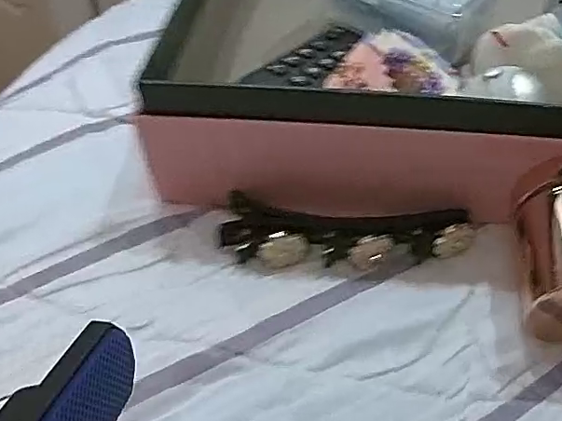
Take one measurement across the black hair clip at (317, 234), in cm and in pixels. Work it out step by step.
True size ≈ 9.2 cm
Opposite edges: (220, 227), (469, 247)
Size in pixels = √((469 - 220)² + (247 - 227)²) = 250 px
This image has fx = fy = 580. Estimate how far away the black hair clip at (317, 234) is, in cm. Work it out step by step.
Distance = focal length · true size / size in pixels = 580 · 9.2 / 250 = 21.3 cm
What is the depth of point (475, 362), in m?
0.181
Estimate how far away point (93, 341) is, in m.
0.092
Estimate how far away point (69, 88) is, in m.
0.266
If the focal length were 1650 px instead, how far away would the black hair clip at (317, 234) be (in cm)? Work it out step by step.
Distance = focal length · true size / size in pixels = 1650 · 9.2 / 250 = 60.7 cm
